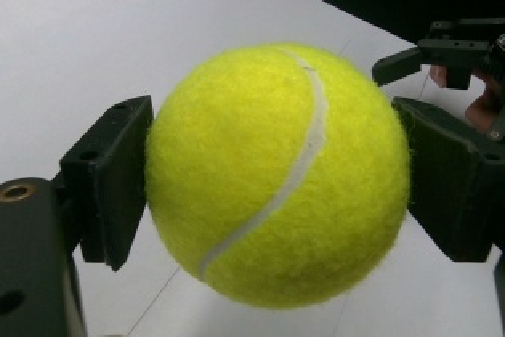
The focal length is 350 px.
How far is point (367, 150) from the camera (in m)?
0.075
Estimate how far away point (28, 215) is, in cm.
6.4
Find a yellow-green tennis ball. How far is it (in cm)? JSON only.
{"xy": [278, 151], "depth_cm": 7.2}
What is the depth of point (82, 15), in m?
0.321
